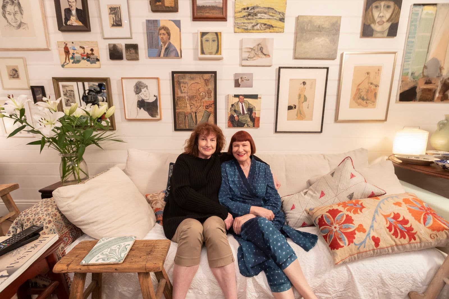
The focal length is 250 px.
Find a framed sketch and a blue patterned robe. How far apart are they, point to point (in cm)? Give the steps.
Framed sketch: pixel (364, 86), depth ≈ 182.5 cm
Blue patterned robe: pixel (260, 230), depth ≈ 125.0 cm
Difference in the image plane ≈ 122.0 cm
Depth difference = 182.5 - 125.0 = 57.5 cm
Straight-line distance = √(difference in the image plane² + depth difference²) = √(122.0² + 57.5²) = 134.9 cm
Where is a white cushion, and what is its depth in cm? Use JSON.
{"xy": [107, 206], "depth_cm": 131.1}
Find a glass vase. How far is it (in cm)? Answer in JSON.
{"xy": [72, 169], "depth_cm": 154.9}
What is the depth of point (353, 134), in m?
1.927
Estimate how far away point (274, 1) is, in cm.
168.9
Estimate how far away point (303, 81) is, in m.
1.816
